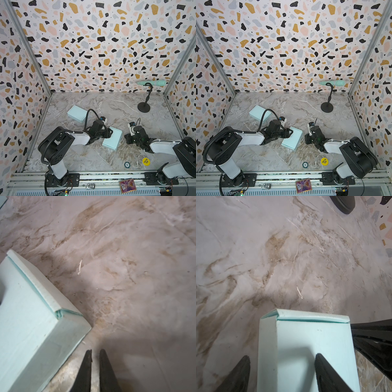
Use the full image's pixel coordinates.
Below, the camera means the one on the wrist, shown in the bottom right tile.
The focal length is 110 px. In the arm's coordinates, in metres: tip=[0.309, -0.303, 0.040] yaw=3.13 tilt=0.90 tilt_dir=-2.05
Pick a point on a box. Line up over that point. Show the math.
Box: pixel (305, 340)
Where the gripper would land: (281, 363)
Gap right in the picture: about 0.016 m
Gap up in the picture: about 0.016 m
Picture right, in the arm's axes = (cos(yaw), sin(yaw)) = (cos(3.13), sin(3.13)) = (-1.000, 0.012)
Picture up, in the arm's axes = (-sin(yaw), cos(yaw)) = (-0.012, -1.000)
Move = gap right * picture right + gap up * picture up = 0.016 * (-1.000, 0.012) + 0.016 * (-0.012, -1.000) = (-0.016, -0.016) m
New position = tip + move = (0.309, -0.303) + (-0.016, -0.016) = (0.293, -0.319) m
Distance to move = sqrt((-0.016)^2 + (-0.016)^2) = 0.023 m
Lined up to begin with (within 0.02 m)? 0.023 >= 0.02, so no
